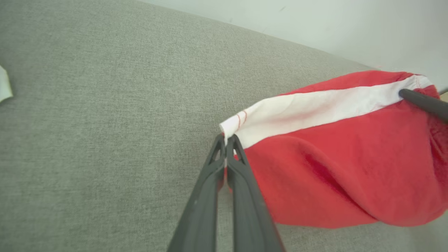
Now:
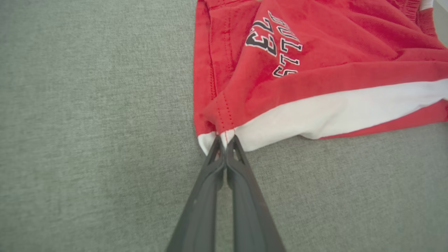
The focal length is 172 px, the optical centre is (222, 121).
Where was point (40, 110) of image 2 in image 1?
[85, 220]
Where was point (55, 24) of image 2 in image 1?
[103, 118]
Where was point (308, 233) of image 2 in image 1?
out of view
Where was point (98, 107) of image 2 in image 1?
[142, 220]
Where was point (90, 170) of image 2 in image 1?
out of view
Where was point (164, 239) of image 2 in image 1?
out of view
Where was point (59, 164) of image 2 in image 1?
out of view
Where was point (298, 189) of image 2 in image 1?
out of view
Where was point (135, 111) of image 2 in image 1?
[174, 224]
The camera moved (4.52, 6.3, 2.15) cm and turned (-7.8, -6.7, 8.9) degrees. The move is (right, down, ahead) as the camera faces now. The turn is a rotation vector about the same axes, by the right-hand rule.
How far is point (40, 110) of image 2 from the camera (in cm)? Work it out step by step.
In image 1: (85, 220)
Lens distortion: too large to triangulate
Estimated depth ≈ 9.6 cm
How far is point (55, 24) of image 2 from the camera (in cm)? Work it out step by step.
In image 1: (103, 118)
Lens distortion: too large to triangulate
Estimated depth ≈ 11.8 cm
